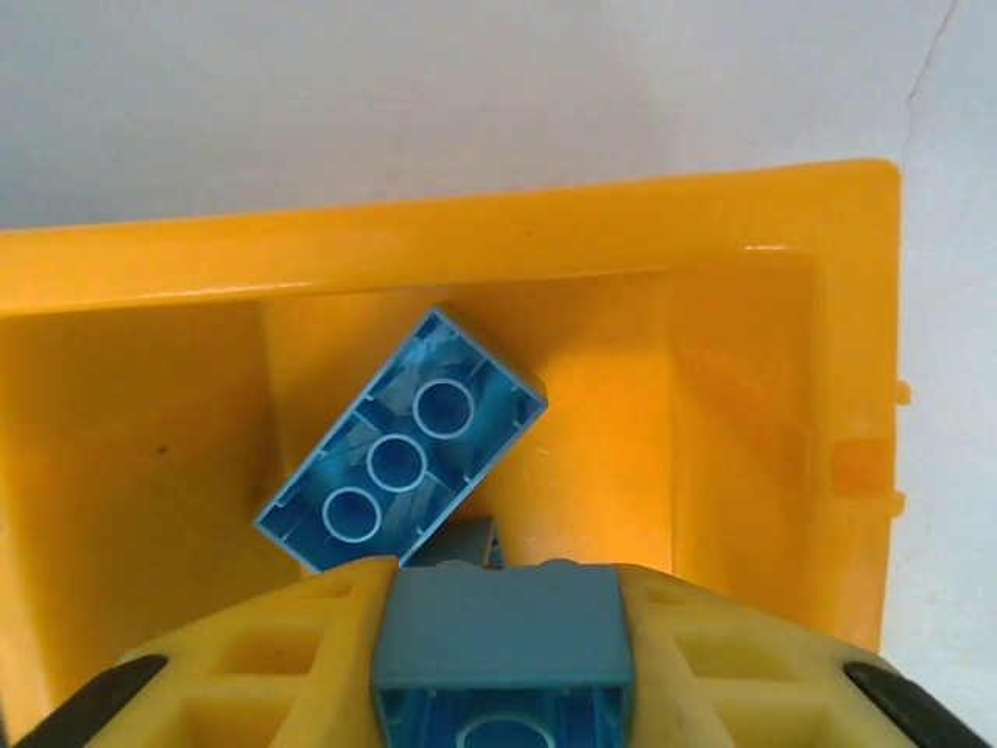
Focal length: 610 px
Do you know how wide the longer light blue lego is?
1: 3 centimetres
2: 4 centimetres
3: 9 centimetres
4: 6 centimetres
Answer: 1
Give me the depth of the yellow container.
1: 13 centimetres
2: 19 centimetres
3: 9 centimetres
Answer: 3
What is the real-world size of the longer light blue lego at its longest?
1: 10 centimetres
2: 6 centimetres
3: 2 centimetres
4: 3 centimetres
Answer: 2
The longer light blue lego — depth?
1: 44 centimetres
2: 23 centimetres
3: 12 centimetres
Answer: 3
